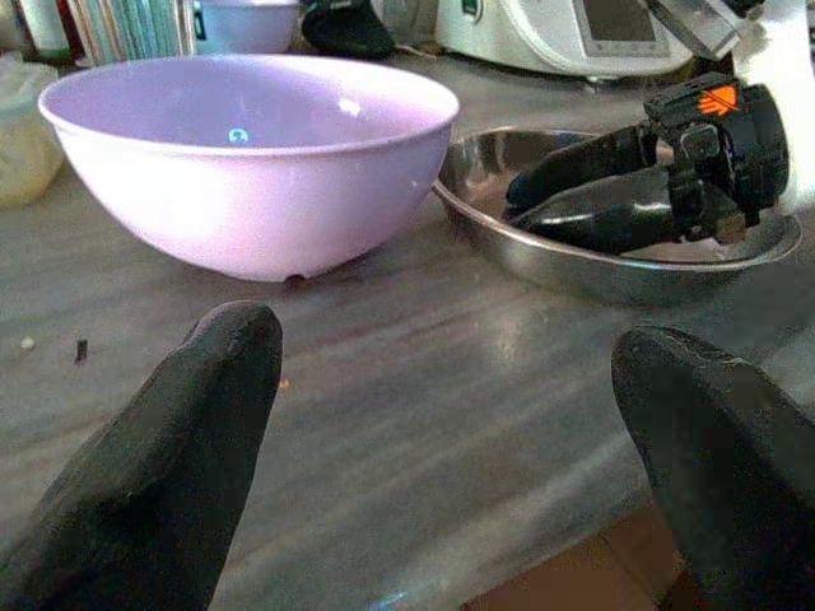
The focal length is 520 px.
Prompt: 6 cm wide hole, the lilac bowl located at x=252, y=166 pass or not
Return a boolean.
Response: False

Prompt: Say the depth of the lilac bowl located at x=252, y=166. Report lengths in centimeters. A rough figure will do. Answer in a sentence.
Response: The depth of the lilac bowl located at x=252, y=166 is 14 cm.

